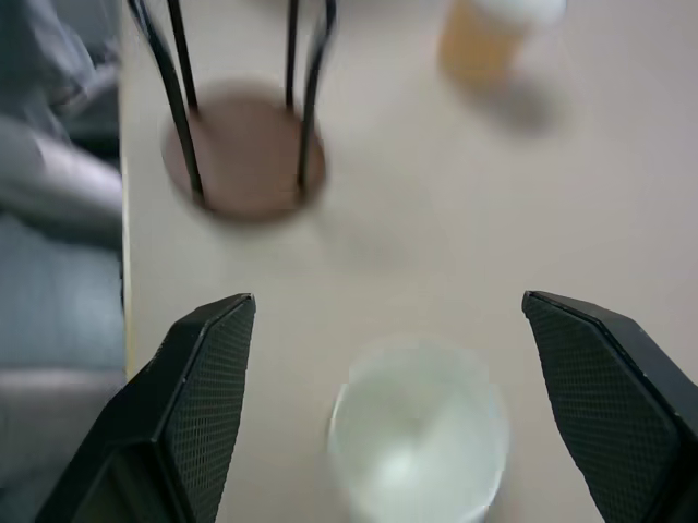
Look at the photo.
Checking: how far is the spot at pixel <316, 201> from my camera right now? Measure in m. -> 0.293 meters.
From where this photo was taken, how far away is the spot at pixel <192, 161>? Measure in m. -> 0.232 meters.
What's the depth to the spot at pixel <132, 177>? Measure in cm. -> 27.3 centimeters.
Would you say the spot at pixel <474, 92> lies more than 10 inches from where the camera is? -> Yep.
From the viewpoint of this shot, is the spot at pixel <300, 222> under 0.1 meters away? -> Nope.
